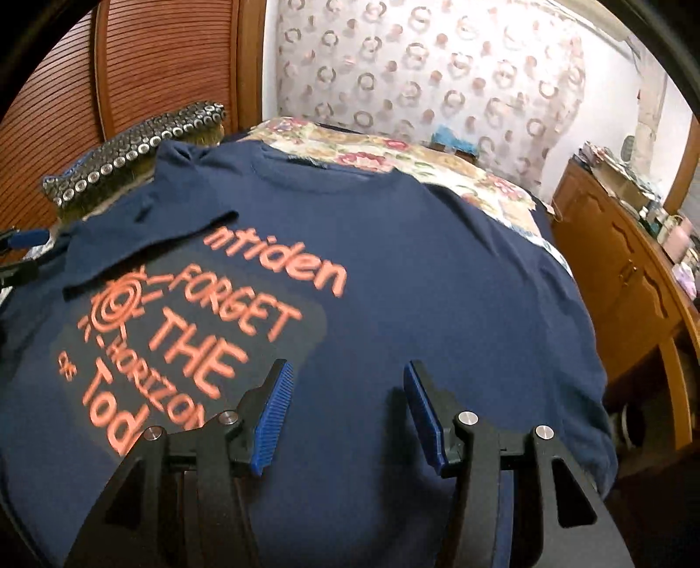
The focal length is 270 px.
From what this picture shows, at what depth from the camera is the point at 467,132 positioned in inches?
58.83

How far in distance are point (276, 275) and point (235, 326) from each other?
1.84 inches

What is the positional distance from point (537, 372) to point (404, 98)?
1996 millimetres

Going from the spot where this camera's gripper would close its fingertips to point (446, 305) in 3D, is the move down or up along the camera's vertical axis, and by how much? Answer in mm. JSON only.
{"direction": "up", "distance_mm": 31}

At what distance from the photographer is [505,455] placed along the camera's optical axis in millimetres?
62

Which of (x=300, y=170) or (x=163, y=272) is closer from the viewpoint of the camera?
(x=163, y=272)

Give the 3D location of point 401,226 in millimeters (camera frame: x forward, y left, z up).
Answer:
(227, -47, 62)

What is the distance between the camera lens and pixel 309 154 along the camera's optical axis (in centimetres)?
99.6

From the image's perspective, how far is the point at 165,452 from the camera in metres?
0.06

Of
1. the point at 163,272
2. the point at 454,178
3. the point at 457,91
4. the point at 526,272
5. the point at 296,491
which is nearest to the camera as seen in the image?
the point at 296,491

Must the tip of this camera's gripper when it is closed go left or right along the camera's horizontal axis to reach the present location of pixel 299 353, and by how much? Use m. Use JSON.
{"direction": "left", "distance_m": 0.027}

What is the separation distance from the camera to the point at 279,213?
0.23 metres

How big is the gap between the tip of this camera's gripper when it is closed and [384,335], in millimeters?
37

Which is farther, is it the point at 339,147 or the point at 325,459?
the point at 339,147

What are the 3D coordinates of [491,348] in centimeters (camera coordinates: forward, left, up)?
(15.5, -9.3, -3.3)

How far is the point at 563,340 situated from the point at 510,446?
0.15 meters

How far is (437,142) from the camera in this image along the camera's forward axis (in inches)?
60.87

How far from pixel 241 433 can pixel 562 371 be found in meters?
0.20

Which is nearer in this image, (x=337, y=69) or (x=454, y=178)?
(x=454, y=178)

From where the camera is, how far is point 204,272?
0.573 ft

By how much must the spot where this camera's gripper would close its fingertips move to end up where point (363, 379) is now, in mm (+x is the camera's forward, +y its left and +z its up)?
(9, -7, -7)

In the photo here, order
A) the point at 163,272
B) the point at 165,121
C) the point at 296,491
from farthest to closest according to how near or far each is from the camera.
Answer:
the point at 165,121, the point at 163,272, the point at 296,491

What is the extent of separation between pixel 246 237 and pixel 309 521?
0.20m

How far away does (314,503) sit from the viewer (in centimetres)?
9.5

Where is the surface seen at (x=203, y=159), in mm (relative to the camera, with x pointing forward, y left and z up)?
(286, 190, 182)

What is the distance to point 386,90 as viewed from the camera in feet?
4.84

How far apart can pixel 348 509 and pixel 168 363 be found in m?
0.12
